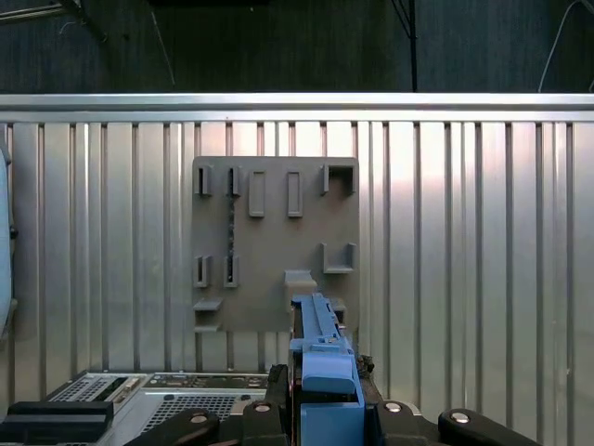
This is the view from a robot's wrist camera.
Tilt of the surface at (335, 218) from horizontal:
4 degrees
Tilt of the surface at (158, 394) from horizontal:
86 degrees
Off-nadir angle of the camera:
1 degree
